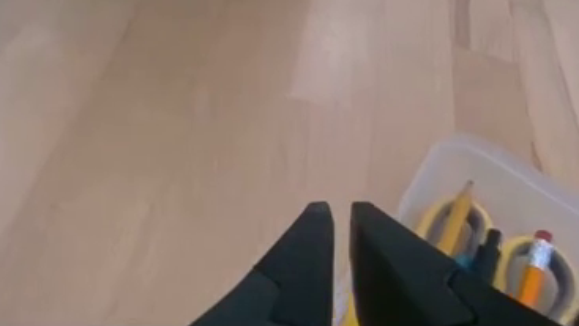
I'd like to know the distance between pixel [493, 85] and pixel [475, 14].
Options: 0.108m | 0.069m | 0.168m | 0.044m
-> 0.069m
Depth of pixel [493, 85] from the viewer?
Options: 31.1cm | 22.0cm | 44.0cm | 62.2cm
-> 31.1cm
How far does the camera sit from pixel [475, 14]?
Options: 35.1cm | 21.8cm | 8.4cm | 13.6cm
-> 35.1cm
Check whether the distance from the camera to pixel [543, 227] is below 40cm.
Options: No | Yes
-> Yes
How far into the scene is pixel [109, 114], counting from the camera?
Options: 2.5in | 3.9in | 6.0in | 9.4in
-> 9.4in
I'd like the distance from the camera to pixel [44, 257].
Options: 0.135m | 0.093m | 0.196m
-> 0.196m
